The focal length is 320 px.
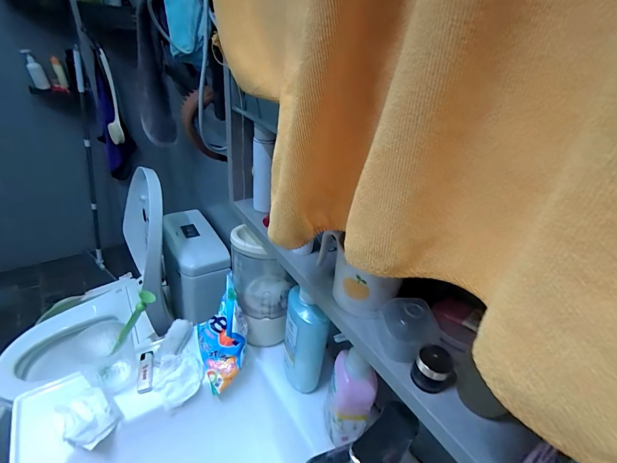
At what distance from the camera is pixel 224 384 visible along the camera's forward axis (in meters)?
0.570

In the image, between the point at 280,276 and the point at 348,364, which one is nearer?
the point at 348,364

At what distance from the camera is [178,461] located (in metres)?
0.557

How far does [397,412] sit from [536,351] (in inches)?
12.61

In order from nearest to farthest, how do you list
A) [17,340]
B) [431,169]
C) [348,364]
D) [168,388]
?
1. [431,169]
2. [348,364]
3. [168,388]
4. [17,340]

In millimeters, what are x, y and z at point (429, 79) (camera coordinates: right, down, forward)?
(55, -68, 143)

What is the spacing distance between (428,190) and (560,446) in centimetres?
11.8

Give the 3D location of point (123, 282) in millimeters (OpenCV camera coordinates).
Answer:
(-720, 198, 1235)

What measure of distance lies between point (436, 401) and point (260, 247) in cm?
32.3

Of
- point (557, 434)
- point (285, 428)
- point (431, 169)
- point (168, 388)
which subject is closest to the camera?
point (557, 434)

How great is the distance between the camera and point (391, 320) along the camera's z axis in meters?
0.306

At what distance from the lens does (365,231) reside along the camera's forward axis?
0.192 m

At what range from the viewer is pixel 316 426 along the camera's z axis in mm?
617

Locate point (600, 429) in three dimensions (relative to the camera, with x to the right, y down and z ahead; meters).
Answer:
(0.102, 0.069, 0.111)

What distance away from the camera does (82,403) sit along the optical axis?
19.61 inches

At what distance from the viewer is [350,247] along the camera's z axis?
0.679 feet

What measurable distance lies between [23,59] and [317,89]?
2.052 m

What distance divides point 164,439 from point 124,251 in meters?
1.675

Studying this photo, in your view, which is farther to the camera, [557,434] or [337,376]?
[337,376]

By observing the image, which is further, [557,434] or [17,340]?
[17,340]

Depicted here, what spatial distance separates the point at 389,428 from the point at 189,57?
0.705 m

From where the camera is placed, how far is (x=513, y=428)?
24.5 cm

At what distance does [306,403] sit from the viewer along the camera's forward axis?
2.079 feet
